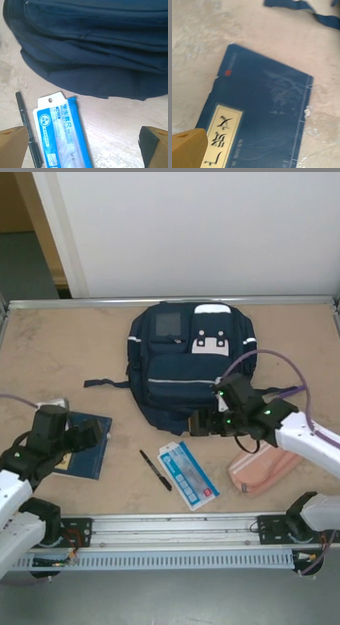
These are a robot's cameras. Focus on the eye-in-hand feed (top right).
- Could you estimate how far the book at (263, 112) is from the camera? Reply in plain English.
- The depth is 17.4 centimetres.
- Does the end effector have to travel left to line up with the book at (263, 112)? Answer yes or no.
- Yes
